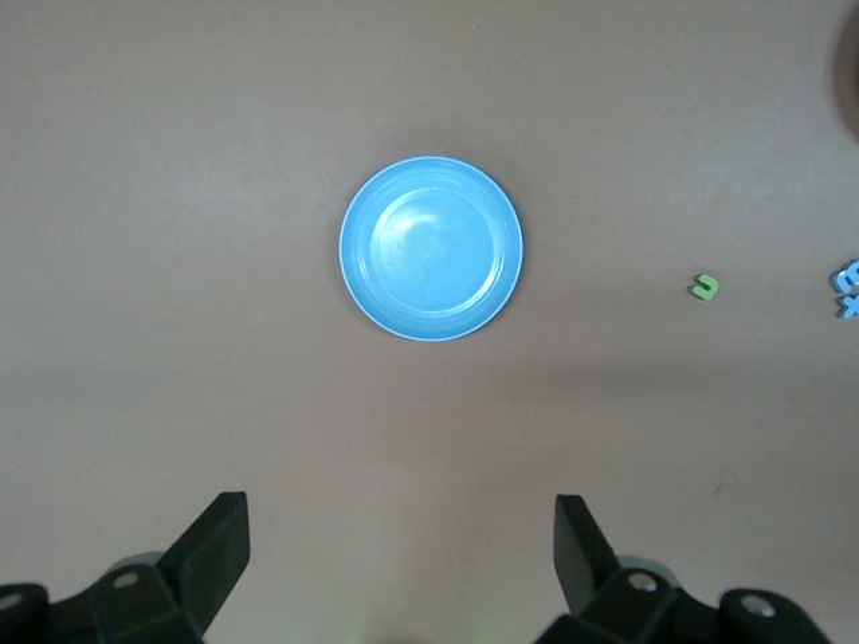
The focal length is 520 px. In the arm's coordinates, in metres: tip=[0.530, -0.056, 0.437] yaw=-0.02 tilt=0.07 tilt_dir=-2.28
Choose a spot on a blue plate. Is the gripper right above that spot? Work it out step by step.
Blue plate: at (431, 235)
Going straight down, the gripper lands at: (441, 329)
Error right in the image ~ -0.010 m
Error up in the image ~ 0.105 m
Image right, in the arm's axes = (cos(yaw), sin(yaw)) = (cos(-0.02), sin(-0.02)) = (1.000, -0.020)
Image up, in the arm's axes = (-sin(yaw), cos(yaw)) = (0.020, 1.000)
Move = error right * image right + error up * image up = -0.010 * (1.000, -0.020) + 0.105 * (0.020, 1.000) = (-0.008, 0.105) m
New position = tip + move = (0.530, -0.056) + (-0.008, 0.105) = (0.522, 0.049) m
Distance to move = sqrt((-0.008)**2 + 0.105**2) = 0.105 m
Lined up (within 0.02 m)? 0.105 >= 0.02, so no
